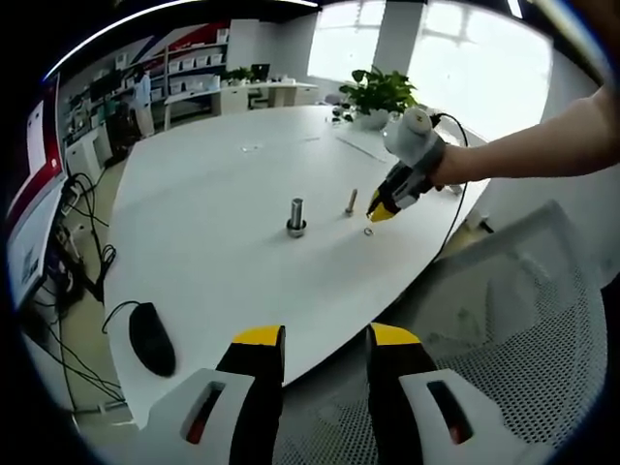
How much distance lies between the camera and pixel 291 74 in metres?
3.633

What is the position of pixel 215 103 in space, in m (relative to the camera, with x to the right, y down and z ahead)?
(-1.794, -2.215, 2.549)

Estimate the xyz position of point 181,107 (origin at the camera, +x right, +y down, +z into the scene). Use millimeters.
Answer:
(-3511, -3198, 3422)

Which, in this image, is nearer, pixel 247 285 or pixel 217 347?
pixel 217 347

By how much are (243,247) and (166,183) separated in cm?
34.3

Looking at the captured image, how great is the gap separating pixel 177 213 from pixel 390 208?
1.361ft

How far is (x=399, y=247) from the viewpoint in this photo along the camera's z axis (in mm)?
374

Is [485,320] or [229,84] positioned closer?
[485,320]

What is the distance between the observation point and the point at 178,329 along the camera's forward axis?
8.14 inches

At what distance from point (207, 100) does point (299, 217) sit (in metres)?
5.521

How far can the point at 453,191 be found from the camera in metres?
0.599

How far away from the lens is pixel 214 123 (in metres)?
0.782

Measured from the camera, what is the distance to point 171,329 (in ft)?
0.667

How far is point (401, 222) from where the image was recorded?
43.0cm

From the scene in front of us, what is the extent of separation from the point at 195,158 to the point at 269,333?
2.096ft

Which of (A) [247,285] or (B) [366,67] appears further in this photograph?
(B) [366,67]

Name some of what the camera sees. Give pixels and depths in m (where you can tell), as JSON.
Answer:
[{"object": "small bolt", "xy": [352, 201], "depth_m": 0.391}, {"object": "ring", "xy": [368, 231]}, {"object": "stud", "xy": [296, 216], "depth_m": 0.329}, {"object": "mesh chair", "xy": [513, 320]}, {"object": "potted plant", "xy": [376, 95], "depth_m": 0.812}, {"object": "mouse", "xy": [152, 338]}]

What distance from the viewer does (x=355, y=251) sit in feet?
1.152
